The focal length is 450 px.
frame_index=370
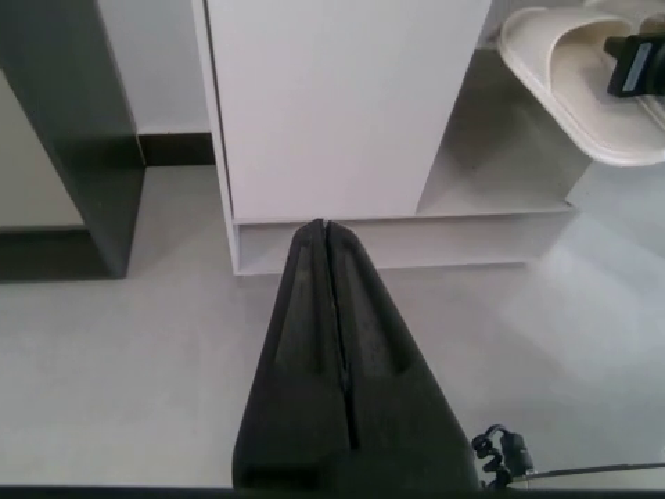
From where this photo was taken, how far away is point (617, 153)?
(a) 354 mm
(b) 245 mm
(a)
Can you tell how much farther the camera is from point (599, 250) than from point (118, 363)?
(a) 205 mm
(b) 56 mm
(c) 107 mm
(a)
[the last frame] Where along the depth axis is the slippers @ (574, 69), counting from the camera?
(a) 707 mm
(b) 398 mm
(b)
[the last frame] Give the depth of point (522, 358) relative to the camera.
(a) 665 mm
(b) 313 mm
(a)
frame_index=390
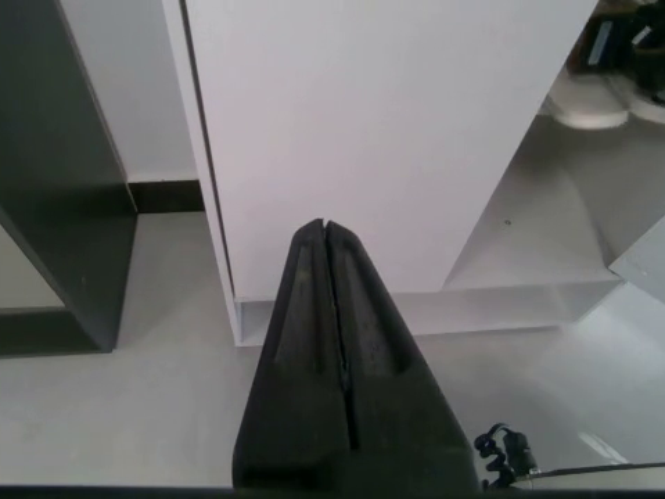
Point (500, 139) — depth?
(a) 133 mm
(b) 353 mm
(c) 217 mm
(b)
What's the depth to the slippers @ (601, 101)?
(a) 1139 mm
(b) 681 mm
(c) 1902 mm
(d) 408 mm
(d)
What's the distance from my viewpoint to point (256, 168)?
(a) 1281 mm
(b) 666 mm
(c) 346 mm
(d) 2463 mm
(c)
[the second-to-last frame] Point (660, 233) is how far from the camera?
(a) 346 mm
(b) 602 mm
(b)
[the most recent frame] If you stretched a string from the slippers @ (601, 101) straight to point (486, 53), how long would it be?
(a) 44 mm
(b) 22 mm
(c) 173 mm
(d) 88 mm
(c)
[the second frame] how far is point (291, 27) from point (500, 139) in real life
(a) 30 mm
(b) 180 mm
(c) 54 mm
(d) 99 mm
(b)
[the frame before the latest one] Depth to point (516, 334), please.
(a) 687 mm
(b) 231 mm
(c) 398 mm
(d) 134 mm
(a)
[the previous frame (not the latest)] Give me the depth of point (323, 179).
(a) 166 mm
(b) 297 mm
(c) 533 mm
(c)
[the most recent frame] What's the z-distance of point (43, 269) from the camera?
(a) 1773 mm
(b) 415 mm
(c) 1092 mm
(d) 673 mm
(b)
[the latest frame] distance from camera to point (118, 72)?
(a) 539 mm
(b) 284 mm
(a)
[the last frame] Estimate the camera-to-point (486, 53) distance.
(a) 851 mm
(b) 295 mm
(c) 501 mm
(b)
